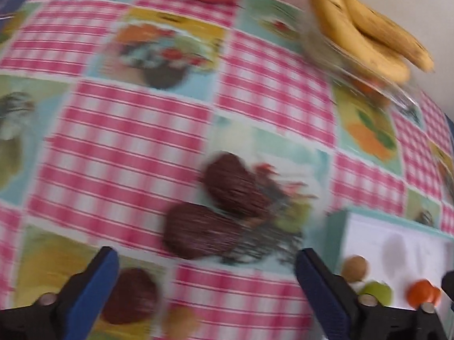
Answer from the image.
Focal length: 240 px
Prompt: If the dark wrinkled fruit at x=195, y=231 is towed to the right on screen, is it being pulled toward the green fruit at x=375, y=288?
Response: yes

Prompt: Which way would a fan aimed from the green fruit at x=375, y=288 at the dark wrinkled fruit at x=195, y=231 push the air, left or right as seen by the camera?
Response: left

